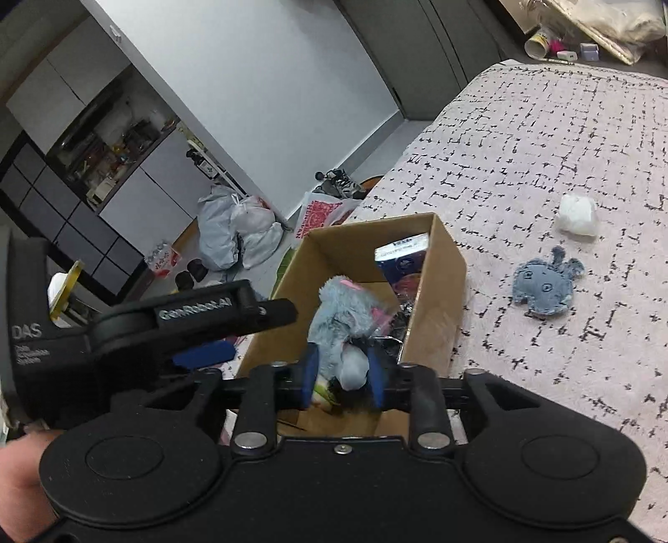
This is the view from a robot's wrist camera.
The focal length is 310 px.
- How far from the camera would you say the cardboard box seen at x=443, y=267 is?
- I'd estimate 23.5 centimeters.
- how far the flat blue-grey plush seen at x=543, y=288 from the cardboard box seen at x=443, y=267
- approx 9.3 centimeters
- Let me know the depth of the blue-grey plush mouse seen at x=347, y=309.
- Close to 26.6 centimeters.
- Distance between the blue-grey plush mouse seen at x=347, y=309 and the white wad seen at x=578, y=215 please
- Looks like 23.4 centimeters.
